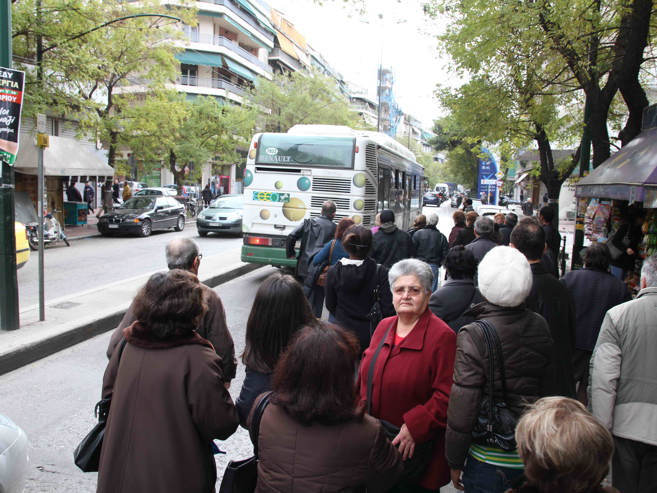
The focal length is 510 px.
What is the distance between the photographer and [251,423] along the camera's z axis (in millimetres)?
2184

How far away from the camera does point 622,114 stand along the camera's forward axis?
42.1 ft

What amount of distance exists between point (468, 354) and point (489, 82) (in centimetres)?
1080

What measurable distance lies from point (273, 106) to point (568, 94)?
2728 cm

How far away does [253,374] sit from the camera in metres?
2.67

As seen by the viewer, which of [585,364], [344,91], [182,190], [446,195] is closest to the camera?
[585,364]

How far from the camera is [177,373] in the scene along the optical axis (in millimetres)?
2266

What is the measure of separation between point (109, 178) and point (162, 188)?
1008 cm

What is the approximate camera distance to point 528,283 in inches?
101

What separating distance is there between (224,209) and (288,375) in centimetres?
1909

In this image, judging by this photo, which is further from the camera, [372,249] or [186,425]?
[372,249]

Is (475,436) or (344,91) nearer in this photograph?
(475,436)

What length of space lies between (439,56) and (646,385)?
11790 mm

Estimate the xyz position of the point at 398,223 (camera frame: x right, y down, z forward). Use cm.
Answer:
(200, -66, 1456)

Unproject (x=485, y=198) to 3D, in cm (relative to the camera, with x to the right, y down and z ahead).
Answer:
(960, -291, 3124)

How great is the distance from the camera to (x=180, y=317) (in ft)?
7.78

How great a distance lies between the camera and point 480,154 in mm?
19492

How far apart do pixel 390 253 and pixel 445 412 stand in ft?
13.2

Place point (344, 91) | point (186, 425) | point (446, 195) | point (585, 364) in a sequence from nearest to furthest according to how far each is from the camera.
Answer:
point (186, 425) < point (585, 364) < point (344, 91) < point (446, 195)

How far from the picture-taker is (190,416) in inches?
90.4

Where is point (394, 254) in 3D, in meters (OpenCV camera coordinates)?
(0.85, 0.11, 6.54)

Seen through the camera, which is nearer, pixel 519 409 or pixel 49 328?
pixel 519 409

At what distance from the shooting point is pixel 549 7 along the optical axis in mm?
8222
